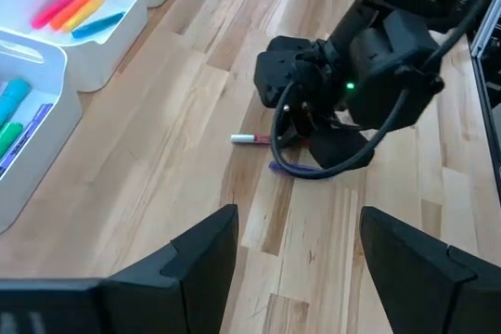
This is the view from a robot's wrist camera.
gripper lateral delta to the green marker near (12, 129) ... Left 295 mm.
depth of the green marker near (12, 129) ... 319 mm.
